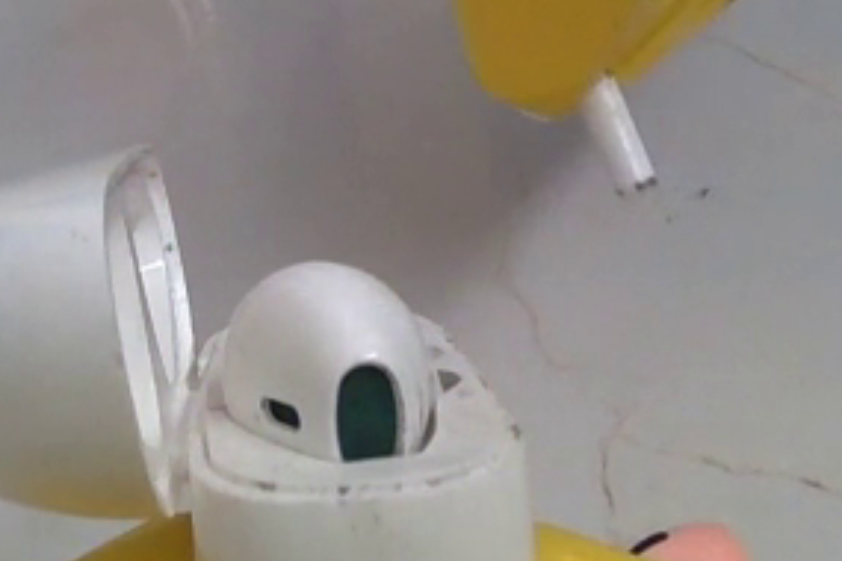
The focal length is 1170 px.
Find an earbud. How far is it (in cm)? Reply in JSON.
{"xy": [323, 361], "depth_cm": 6.7}
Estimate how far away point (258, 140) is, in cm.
30.6
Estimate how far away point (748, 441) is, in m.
0.207
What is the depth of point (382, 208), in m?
0.275
